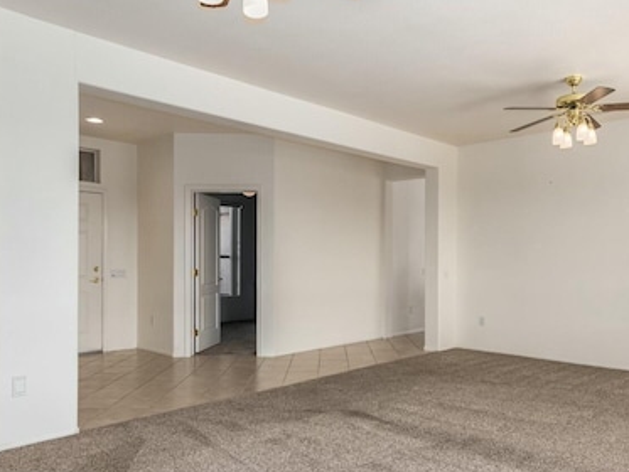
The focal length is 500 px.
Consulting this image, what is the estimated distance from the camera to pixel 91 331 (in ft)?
21.1

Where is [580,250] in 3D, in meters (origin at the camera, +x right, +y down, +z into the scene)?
(3.07, 0.17, 5.60)

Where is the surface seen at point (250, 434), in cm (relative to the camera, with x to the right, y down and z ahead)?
(-43, 135, 335)

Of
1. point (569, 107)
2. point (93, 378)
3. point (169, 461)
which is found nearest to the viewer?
point (169, 461)

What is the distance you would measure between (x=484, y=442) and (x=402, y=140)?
12.2ft

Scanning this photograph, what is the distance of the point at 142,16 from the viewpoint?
325cm

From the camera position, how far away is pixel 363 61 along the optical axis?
3877 mm

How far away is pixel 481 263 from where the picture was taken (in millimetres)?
6502

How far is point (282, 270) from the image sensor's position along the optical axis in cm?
622

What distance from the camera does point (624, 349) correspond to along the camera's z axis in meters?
5.22

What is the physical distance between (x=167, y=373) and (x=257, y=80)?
3089 mm

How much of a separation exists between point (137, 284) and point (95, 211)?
3.49 ft

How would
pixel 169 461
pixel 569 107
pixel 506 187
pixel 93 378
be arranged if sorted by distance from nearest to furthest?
pixel 169 461, pixel 569 107, pixel 93 378, pixel 506 187

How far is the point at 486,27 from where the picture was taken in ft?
10.8

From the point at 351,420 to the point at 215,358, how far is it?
2819 mm

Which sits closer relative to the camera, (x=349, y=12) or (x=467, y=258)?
(x=349, y=12)

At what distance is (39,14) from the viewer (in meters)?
3.30

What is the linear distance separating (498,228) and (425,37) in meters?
3.55

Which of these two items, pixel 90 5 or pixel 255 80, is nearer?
pixel 90 5

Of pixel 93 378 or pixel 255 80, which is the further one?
pixel 93 378

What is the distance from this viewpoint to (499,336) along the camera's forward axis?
20.6 ft

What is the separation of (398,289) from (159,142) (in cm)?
410

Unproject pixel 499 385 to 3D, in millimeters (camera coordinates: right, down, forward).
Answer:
(1776, 1429, 4631)
